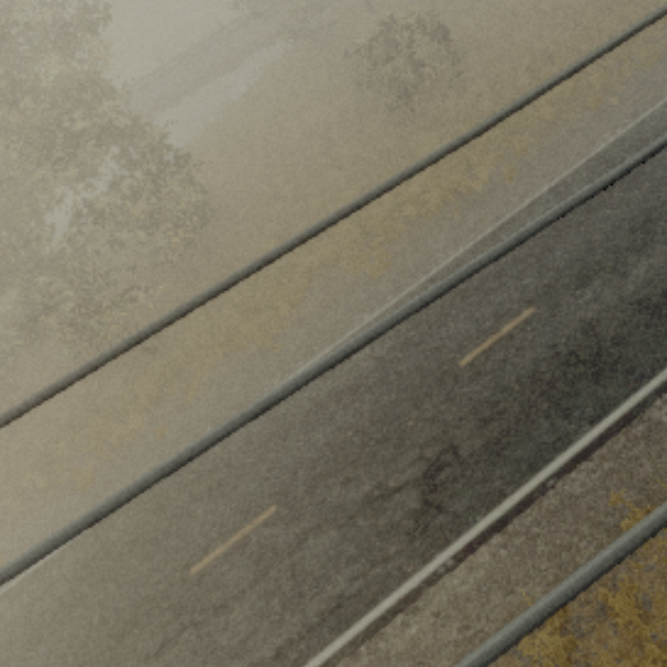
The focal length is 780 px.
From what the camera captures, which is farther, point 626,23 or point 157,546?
point 626,23

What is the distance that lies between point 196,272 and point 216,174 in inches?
240

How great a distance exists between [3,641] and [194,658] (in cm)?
575

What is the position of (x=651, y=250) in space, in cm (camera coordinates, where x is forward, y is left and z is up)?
(1787, -755, 201)

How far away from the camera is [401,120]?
28460 mm

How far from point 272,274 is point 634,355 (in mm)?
12476

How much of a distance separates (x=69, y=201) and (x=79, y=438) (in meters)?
19.5

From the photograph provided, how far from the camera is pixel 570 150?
73.4 ft

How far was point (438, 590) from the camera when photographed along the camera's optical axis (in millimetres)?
15715

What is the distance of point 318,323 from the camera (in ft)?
75.2

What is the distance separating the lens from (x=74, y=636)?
1945 cm

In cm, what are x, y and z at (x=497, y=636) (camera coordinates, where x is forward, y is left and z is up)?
(296, -59, -102)

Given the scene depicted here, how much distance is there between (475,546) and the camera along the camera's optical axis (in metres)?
15.8

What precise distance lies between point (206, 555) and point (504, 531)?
6.89 meters

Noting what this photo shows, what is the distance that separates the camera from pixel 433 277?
21.4 m

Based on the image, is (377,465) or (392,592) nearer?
(392,592)

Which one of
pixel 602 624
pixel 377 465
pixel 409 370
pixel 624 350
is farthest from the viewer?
pixel 409 370

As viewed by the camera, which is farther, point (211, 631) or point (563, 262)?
point (563, 262)

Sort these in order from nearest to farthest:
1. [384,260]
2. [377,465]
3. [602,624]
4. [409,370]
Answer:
[602,624], [377,465], [409,370], [384,260]
